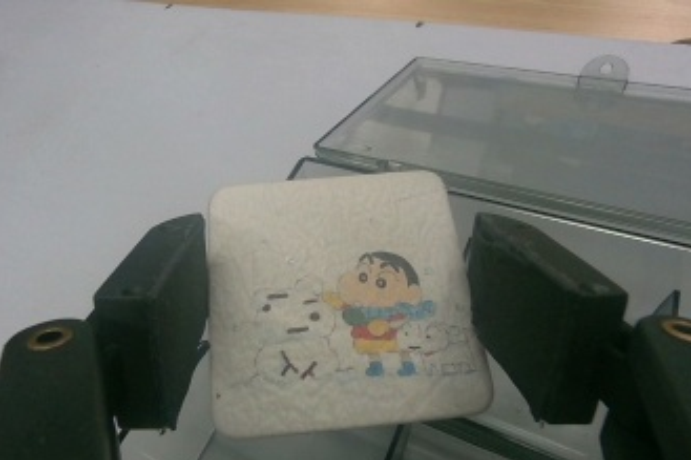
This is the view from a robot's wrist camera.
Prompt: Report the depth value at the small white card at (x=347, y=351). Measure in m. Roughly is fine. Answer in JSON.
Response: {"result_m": 0.09}

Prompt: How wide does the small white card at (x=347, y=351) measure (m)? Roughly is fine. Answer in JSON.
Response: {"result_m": 0.05}

